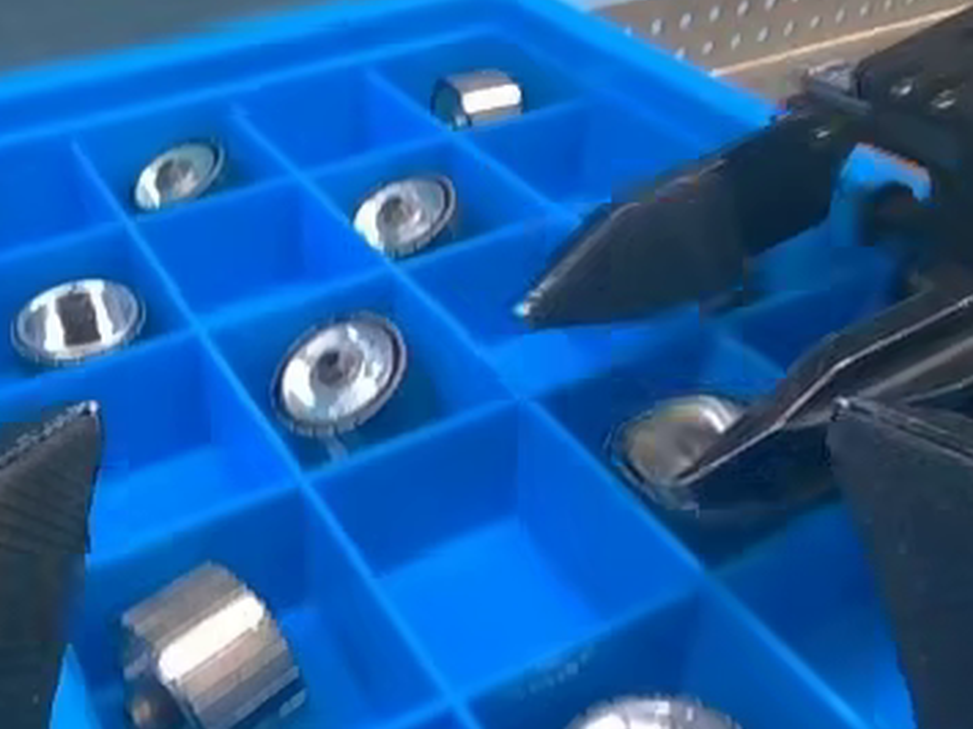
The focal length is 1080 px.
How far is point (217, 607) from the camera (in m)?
0.189
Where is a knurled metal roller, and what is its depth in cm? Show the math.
Pixel: (212, 675)
Endpoints: (135, 724), (282, 634)
Apparent size = √((282 − 135)² + (724 − 634)²) = 172 px
True size ≈ 3.1 cm
Depth = focal length × true size / apparent size = 1080 × 3.1 / 172 = 19.5 cm
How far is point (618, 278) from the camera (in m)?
0.226
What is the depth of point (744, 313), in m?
0.250
